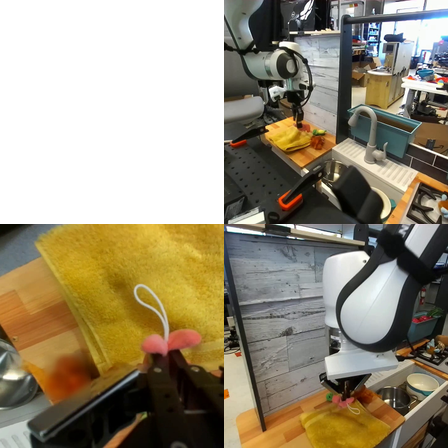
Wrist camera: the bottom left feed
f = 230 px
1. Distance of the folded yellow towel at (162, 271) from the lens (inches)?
7.8 inches
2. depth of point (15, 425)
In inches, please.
12.1 inches
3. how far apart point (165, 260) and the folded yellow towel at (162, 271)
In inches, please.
0.4 inches
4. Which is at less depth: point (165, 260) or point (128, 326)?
point (165, 260)
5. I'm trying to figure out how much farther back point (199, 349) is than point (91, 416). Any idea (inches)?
4.7 inches
